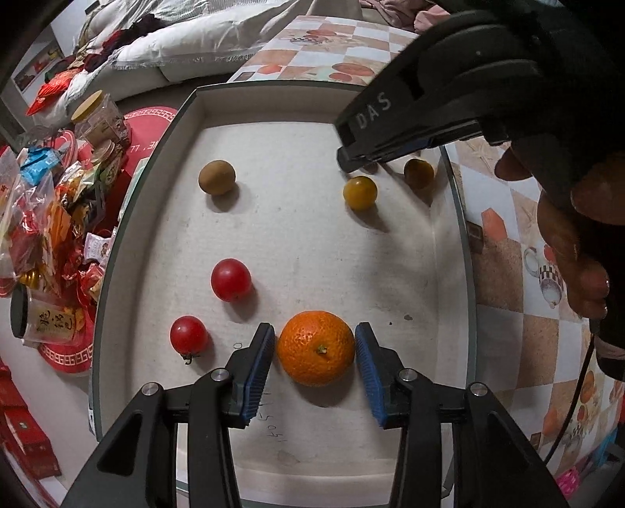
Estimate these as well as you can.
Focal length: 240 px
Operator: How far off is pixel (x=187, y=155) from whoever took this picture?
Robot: 17.7 centimeters
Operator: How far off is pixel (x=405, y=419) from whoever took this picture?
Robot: 5.8 centimeters
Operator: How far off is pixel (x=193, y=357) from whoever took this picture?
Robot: 11.9 centimeters
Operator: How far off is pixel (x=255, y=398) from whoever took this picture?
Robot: 7.3 centimeters
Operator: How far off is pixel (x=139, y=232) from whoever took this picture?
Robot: 13.4 centimeters
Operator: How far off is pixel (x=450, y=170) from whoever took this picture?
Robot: 13.6 centimeters
